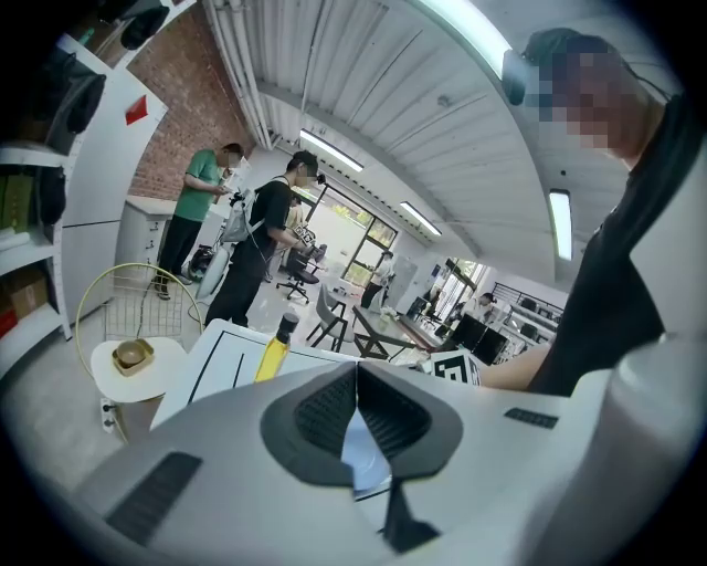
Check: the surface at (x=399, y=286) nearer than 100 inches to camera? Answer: no
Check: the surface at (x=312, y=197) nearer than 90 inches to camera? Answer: no
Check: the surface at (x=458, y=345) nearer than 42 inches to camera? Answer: no
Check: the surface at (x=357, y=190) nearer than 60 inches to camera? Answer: no
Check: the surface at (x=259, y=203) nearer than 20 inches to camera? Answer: no
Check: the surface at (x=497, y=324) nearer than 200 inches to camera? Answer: yes
